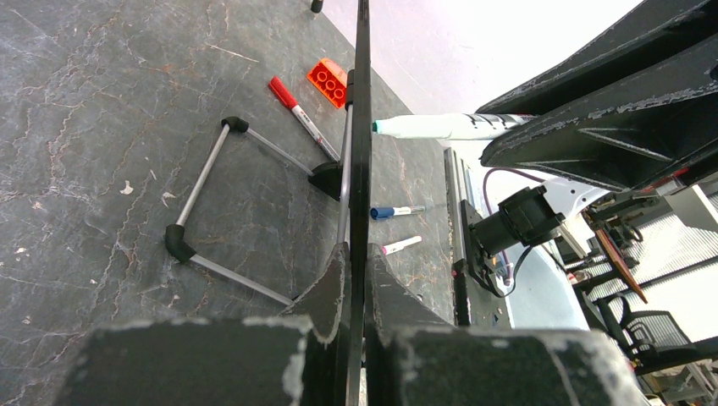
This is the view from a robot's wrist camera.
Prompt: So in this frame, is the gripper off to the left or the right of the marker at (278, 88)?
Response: Right.

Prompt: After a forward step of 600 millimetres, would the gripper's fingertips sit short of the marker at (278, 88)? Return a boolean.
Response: False

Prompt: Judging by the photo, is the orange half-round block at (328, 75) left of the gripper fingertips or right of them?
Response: Left.

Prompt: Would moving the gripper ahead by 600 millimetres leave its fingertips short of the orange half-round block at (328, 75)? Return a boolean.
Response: False

